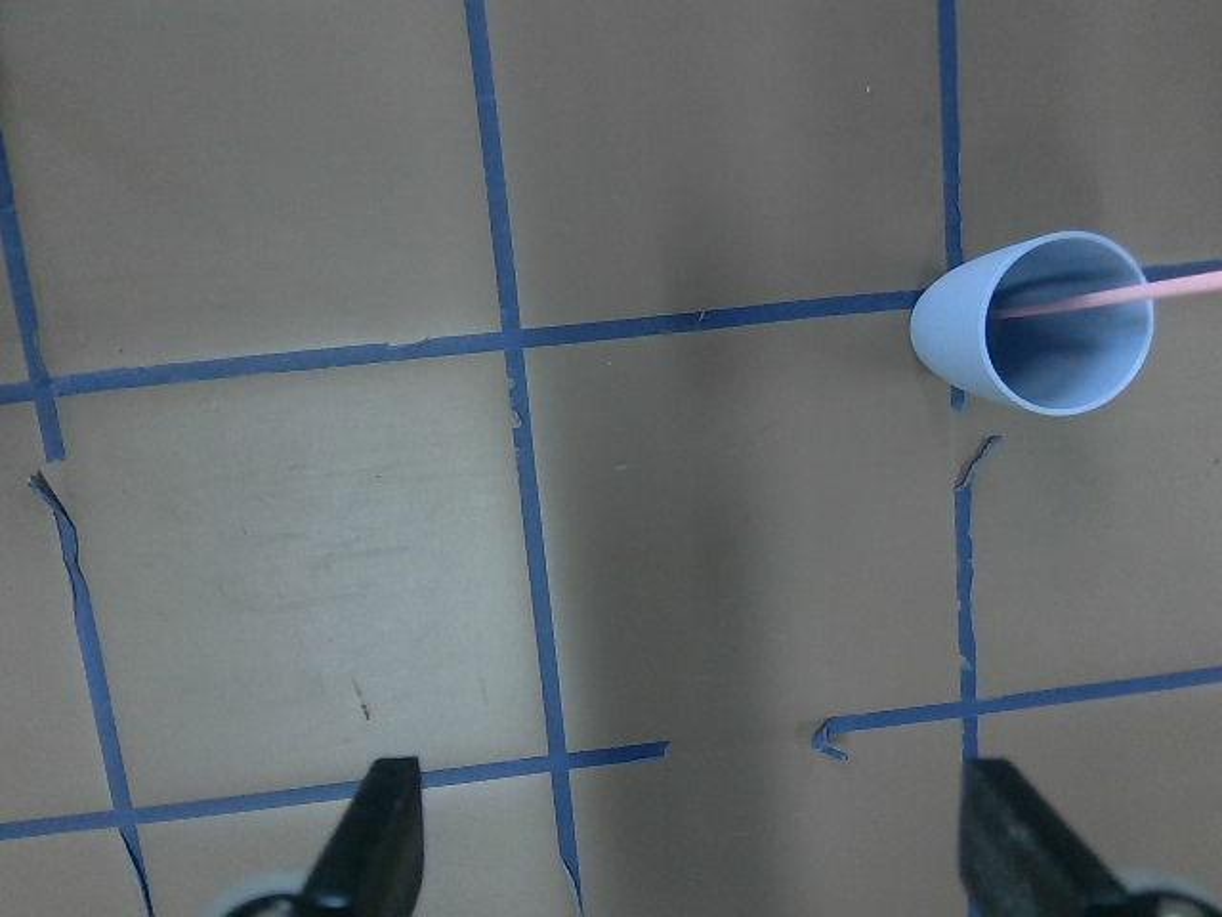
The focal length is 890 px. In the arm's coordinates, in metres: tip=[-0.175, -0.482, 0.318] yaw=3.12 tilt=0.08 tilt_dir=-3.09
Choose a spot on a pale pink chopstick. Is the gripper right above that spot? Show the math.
Pale pink chopstick: pixel (1190, 285)
Where the gripper would land: (594, 506)
Gap right in the picture ≈ 0.255 m
Gap up in the picture ≈ 0.105 m
Picture right, in the arm's axes = (cos(yaw), sin(yaw)) = (cos(3.12), sin(3.12)) = (-1.000, 0.022)
Picture up, in the arm's axes = (-sin(yaw), cos(yaw)) = (-0.022, -1.000)
Move = gap right × picture right + gap up × picture up = 0.255 × (-1.000, 0.022) + 0.105 × (-0.022, -1.000) = (-0.257, -0.099) m
Goal = tip + move = (-0.175, -0.482) + (-0.257, -0.099) = (-0.432, -0.581) m
Length of the move = √((-0.257)² + (-0.099)²) = 0.275 m
Lined up (within 0.02 m)? 0.275 ≥ 0.02, so no
